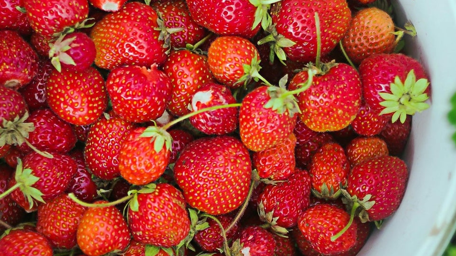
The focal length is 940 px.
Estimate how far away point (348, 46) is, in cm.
41.5
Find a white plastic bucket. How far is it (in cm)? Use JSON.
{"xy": [425, 151], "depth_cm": 39.0}
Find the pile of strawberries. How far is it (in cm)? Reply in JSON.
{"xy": [172, 94], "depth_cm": 41.1}
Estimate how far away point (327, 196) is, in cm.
41.0
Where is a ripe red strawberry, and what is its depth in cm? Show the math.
Location: (304, 22)
Edges: (275, 32), (350, 9)
Size in the image = √((350 − 275)² + (32 − 9)²) = 78 px
Actual size ≈ 3.3 cm
Depth = focal length × actual size ÷ size in the image = 940 × 3.3 ÷ 78 = 39.8 cm
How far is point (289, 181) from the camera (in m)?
0.41
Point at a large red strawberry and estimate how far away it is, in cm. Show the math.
Location: (214, 174)
Edges: (214, 214), (216, 136)
Size in the image = √((216 − 214)² + (214 − 136)²) = 78 px
Actual size ≈ 3.3 cm
Depth = focal length × actual size ÷ size in the image = 940 × 3.3 ÷ 78 = 39.8 cm
